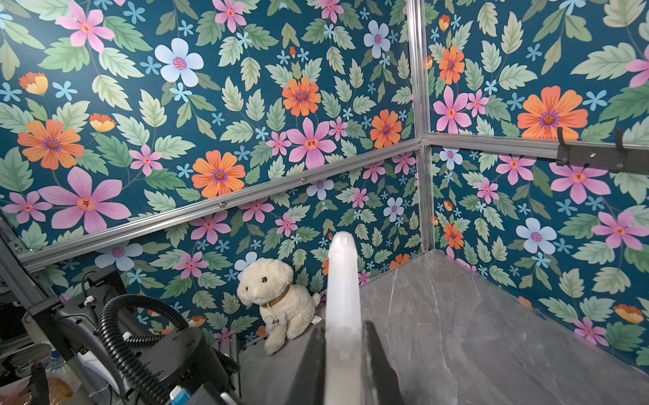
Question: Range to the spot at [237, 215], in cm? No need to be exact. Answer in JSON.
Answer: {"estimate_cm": 66}

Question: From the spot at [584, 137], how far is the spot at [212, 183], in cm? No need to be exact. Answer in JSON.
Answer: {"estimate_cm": 79}

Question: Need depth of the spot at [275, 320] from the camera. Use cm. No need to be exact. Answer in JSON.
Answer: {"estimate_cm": 66}

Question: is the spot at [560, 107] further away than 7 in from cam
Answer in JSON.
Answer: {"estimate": true}

